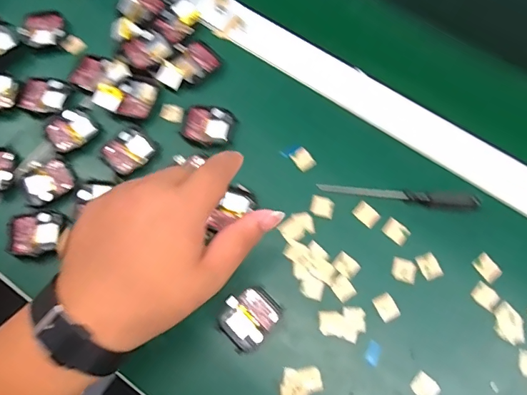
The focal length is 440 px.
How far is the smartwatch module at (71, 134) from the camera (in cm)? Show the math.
Edge pixels: (51, 143), (88, 114)
True span ≈ 4.3 cm
Span in pixels = sqrt((88 - 51)^2 + (143 - 114)^2) = 47 px
Distance = focal length * true span / span in pixels = 440 * 4.3 / 47 = 40.3 cm
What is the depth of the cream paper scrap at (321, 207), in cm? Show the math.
Edge pixels: (310, 204), (333, 210)
True span ≈ 2.1 cm
Span in pixels = sqrt((333 - 310)^2 + (210 - 204)^2) = 24 px
Distance = focal length * true span / span in pixels = 440 * 2.1 / 24 = 38.5 cm
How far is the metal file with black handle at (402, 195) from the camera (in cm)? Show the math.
Edge pixels: (323, 191), (479, 202)
True span ≈ 13.3 cm
Span in pixels = sqrt((479 - 323)^2 + (202 - 191)^2) = 156 px
Distance = focal length * true span / span in pixels = 440 * 13.3 / 156 = 37.5 cm
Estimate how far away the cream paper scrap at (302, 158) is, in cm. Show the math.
Edge pixels: (295, 150), (310, 169)
True span ≈ 2.2 cm
Span in pixels = sqrt((310 - 295)^2 + (169 - 150)^2) = 24 px
Distance = focal length * true span / span in pixels = 440 * 2.2 / 24 = 40.3 cm
